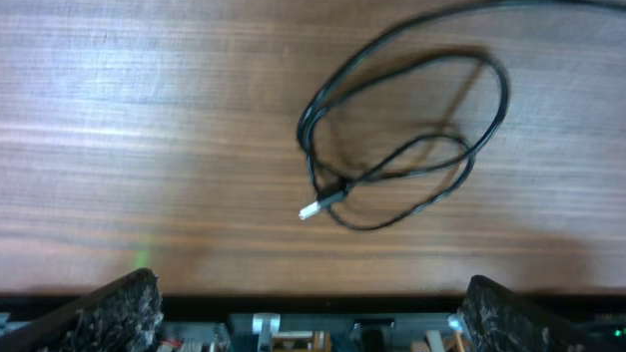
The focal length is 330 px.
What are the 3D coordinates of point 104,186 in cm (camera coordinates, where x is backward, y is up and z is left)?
(-19.3, -0.7, 12.5)

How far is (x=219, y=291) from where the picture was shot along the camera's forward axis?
31.7cm

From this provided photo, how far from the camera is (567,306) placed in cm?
34.7

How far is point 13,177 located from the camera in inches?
7.31

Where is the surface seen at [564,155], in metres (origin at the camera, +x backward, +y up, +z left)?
(-0.179, 0.012, -0.141)

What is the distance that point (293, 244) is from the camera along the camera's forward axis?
9.75 inches

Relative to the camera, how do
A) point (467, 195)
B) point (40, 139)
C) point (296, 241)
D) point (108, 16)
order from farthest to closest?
point (296, 241)
point (467, 195)
point (40, 139)
point (108, 16)

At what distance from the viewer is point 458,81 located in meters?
0.142

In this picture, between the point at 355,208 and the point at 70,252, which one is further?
the point at 70,252

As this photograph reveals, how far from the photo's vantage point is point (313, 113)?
0.506 feet

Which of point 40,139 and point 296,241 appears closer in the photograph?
point 40,139

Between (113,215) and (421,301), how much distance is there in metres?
0.293

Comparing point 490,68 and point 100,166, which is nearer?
point 490,68

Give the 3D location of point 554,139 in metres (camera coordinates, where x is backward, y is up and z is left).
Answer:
(-0.169, 0.020, -0.128)

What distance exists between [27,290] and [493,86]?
1.366 ft

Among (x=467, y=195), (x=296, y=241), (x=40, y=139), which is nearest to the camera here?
(x=40, y=139)

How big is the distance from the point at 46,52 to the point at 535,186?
263mm

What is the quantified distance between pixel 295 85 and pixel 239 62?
0.083ft

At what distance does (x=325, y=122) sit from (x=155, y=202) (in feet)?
0.407

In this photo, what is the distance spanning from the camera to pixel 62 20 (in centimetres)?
12.0

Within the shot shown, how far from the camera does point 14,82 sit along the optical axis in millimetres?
139

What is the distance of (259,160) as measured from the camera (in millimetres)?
178

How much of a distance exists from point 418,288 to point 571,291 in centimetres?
16.6
